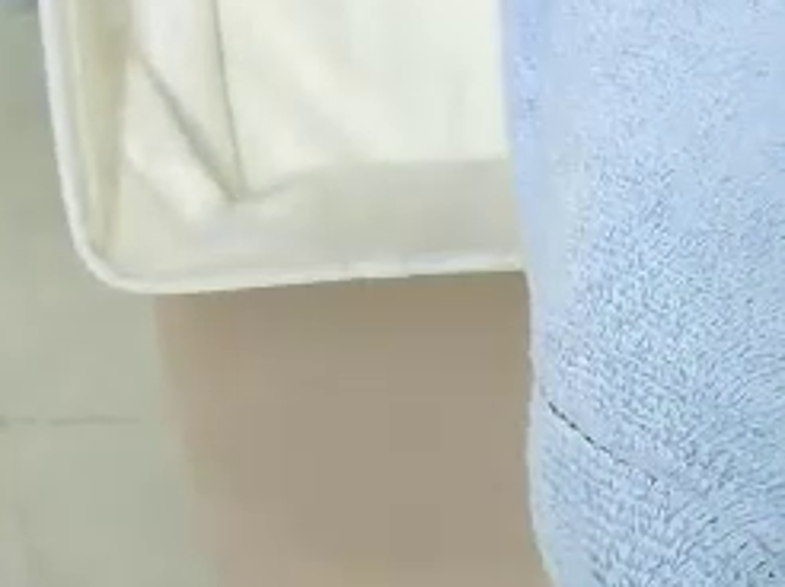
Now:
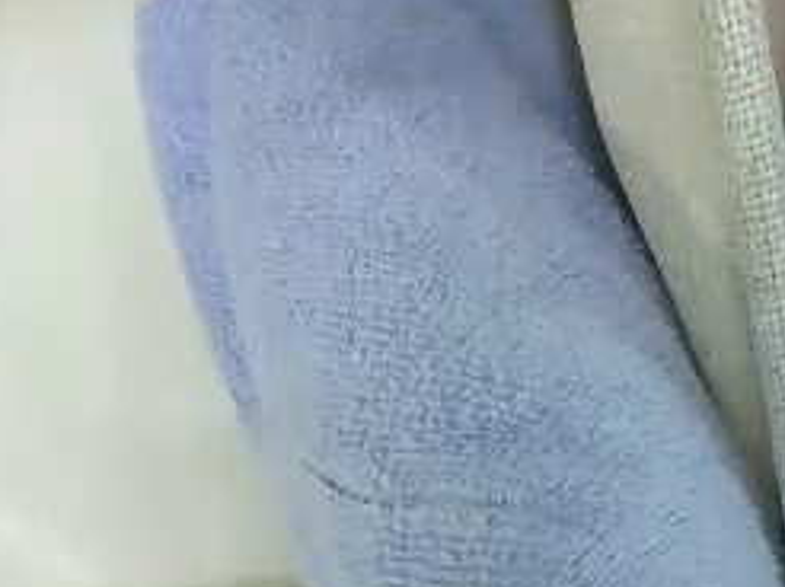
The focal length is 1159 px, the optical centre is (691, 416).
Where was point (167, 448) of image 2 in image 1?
[467, 63]
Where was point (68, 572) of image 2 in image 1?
[383, 140]
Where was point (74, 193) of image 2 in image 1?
out of view
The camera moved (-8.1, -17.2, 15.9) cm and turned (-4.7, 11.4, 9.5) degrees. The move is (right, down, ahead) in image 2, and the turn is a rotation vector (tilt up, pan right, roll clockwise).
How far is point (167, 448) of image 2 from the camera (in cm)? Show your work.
Match in image 1: (467, 63)
Lens distortion: too large to triangulate
Depth ≈ 27.6 cm
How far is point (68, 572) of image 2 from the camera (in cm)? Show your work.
Match in image 1: (383, 140)
Lens distortion: too large to triangulate
Depth ≈ 28.6 cm
